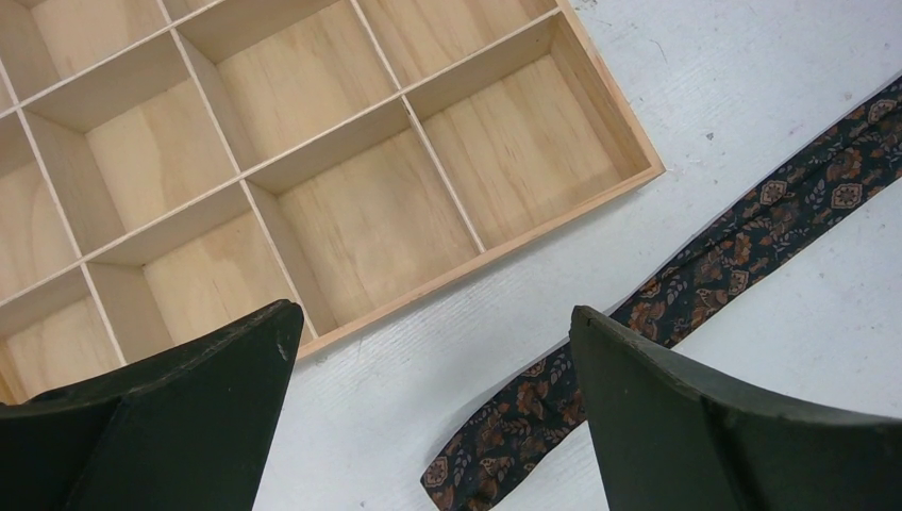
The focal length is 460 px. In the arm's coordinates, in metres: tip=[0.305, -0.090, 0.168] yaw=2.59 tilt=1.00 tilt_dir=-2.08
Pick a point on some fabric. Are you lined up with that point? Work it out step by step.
Fabric: pixel (840, 170)
Going straight down, the gripper lands at: (456, 313)
Gap right in the picture: about 0.247 m
Gap up in the picture: about 0.093 m
Picture right, in the arm's axes = (cos(yaw), sin(yaw)) = (cos(2.59), sin(2.59)) = (-0.852, 0.524)
Picture up, in the arm's axes = (-sin(yaw), cos(yaw)) = (-0.524, -0.852)
Move = gap right * picture right + gap up * picture up = 0.247 * (-0.852, 0.524) + 0.093 * (-0.524, -0.852) = (-0.259, 0.050) m
New position = tip + move = (0.305, -0.090) + (-0.259, 0.050) = (0.046, -0.040) m
Distance to move = sqrt((-0.259)^2 + 0.050^2) = 0.264 m
Lined up (within 0.02 m)? 0.264 >= 0.02, so no
